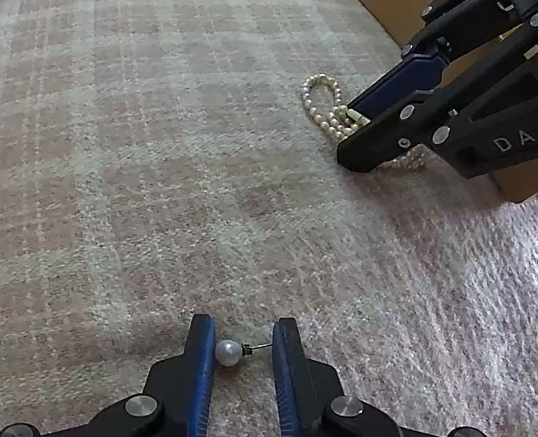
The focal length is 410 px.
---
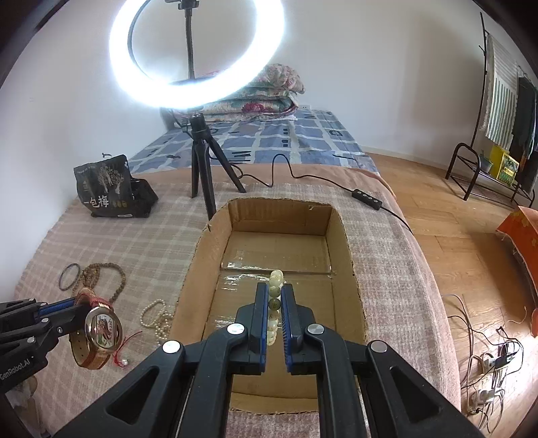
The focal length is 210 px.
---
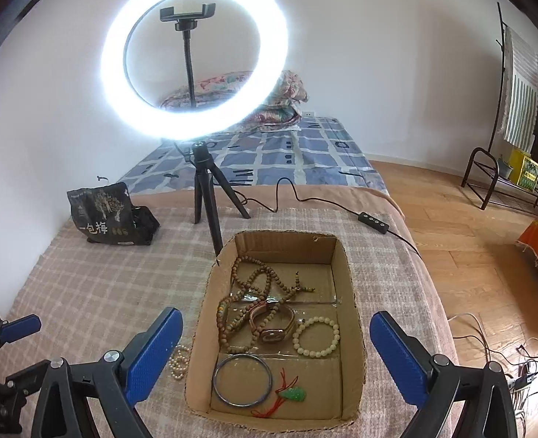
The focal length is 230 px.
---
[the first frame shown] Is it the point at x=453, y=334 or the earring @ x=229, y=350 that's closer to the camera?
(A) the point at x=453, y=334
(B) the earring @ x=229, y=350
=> B
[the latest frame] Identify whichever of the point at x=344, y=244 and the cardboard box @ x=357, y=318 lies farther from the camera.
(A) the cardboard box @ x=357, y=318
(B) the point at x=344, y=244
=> B
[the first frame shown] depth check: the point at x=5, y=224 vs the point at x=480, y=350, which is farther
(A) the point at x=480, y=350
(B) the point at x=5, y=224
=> A
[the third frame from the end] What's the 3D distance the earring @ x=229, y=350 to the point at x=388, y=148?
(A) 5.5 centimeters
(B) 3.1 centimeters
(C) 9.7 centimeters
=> C
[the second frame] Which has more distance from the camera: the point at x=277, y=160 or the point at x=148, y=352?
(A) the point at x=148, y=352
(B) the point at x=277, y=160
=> B
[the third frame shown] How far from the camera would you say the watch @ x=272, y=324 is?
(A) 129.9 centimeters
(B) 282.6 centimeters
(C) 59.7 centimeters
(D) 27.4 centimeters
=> D
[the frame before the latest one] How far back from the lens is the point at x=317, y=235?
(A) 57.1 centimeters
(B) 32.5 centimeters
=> B
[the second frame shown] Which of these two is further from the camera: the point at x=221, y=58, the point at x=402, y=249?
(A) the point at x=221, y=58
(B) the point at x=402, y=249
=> A
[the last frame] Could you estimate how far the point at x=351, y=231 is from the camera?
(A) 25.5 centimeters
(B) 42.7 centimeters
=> B
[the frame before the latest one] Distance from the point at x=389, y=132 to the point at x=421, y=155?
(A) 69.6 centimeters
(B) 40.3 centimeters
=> B
